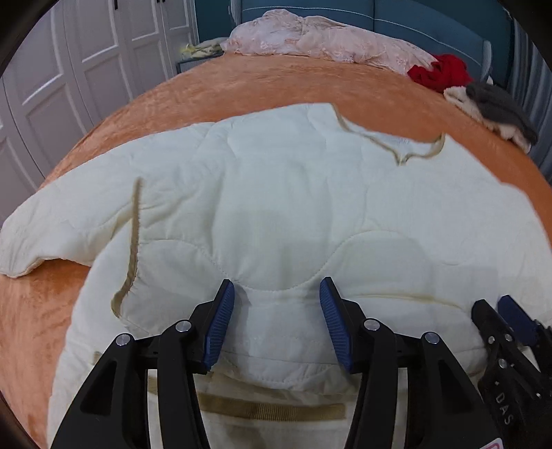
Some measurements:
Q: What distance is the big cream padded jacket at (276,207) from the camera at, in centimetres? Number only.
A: 15.6
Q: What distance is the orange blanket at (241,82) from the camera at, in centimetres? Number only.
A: 44.2
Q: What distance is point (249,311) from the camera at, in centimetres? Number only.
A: 11.3
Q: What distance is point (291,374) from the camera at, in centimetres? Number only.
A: 9.2
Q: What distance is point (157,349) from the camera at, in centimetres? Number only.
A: 6.3
